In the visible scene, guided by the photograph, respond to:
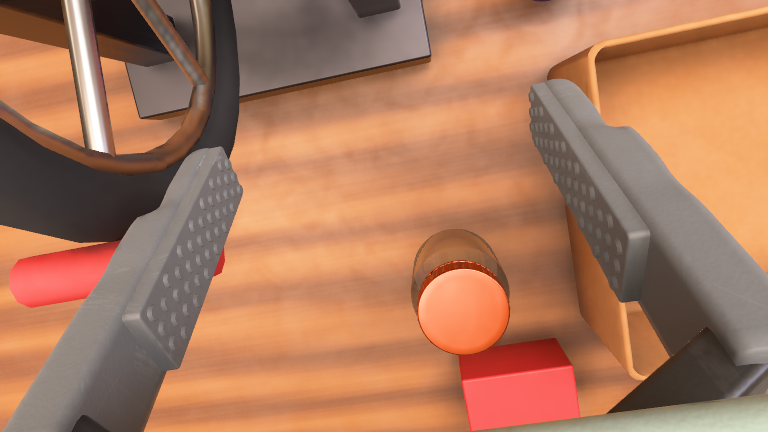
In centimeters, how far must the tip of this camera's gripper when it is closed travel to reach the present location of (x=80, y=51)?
9.5

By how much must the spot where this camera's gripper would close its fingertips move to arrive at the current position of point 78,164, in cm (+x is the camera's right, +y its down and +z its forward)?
(-7.8, 0.7, -0.4)

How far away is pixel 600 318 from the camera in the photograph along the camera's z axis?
0.34 metres

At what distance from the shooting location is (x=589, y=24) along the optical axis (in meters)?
0.36

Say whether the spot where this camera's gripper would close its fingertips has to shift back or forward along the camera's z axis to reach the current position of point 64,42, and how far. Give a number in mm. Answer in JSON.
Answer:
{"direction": "forward", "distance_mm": 136}

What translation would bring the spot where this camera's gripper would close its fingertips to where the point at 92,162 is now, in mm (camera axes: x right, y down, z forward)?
(-80, 5, 7)

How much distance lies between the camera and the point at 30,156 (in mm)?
111

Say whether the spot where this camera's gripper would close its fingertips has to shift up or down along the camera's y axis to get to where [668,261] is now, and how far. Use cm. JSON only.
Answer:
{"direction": "down", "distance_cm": 2.7}

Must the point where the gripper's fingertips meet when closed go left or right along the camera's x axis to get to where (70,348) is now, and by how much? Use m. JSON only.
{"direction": "left", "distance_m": 0.049}

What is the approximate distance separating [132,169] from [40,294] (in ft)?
0.15

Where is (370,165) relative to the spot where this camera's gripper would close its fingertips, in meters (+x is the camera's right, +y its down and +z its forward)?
(-0.009, -0.020, 0.257)

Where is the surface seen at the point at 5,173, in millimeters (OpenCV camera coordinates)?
(-81, -9, 106)

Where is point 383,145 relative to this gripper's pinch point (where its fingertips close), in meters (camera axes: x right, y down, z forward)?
(0.001, -0.035, 0.254)

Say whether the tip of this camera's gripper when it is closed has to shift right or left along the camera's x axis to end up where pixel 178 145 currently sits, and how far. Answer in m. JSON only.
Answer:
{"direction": "left", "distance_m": 0.077}

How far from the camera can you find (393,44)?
13.50 inches

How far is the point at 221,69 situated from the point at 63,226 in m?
0.14

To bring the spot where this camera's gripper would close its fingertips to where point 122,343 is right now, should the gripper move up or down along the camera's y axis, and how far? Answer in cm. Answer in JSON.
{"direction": "down", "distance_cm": 4.2}

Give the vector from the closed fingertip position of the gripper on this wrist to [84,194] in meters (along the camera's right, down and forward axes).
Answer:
(-0.075, 0.015, -0.007)

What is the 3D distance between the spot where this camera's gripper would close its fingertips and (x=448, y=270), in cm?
17.7
